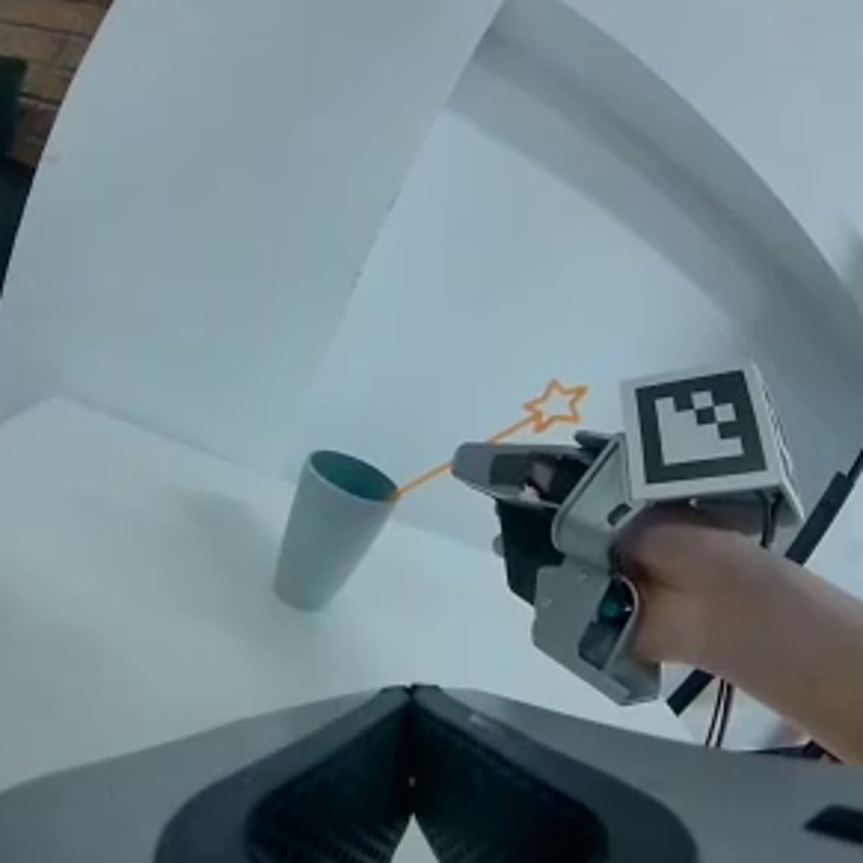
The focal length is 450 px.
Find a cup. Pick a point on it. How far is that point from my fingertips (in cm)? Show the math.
Where the fingertips would meet: at (429, 679), depth ≈ 11.0 cm
Cup: at (345, 499), depth ≈ 31.7 cm
Ahead = object depth - fingertip depth = 31.7 - 11.0 = 20.7 cm
Right of the fingertips ≈ -4.6 cm
Down from the fingertips ≈ -3.5 cm
Straight-line distance = √(ahead² + right² + down²) = √(20.7² + (-4.6)² + (-3.5)²) = 21.5 cm
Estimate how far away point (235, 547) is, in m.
0.392
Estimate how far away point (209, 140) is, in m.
0.396
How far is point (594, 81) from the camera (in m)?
0.518
